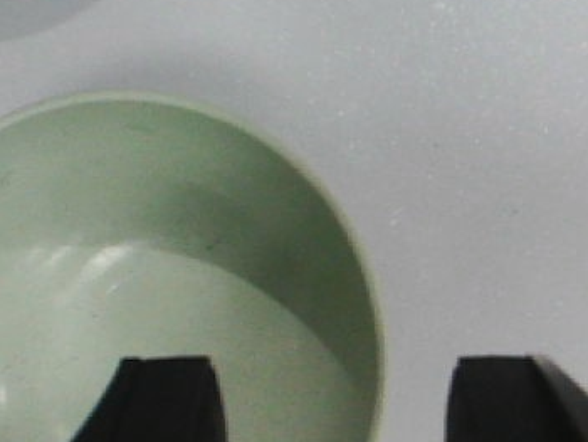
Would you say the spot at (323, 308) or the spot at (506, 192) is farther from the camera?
the spot at (506, 192)
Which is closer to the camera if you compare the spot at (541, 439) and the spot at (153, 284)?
the spot at (541, 439)
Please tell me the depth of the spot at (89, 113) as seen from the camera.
20 centimetres
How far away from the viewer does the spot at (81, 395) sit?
24 centimetres
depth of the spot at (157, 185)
23 centimetres
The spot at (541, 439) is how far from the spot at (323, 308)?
13 centimetres
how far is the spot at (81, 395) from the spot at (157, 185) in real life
7 centimetres
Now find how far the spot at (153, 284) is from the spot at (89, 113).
6 centimetres
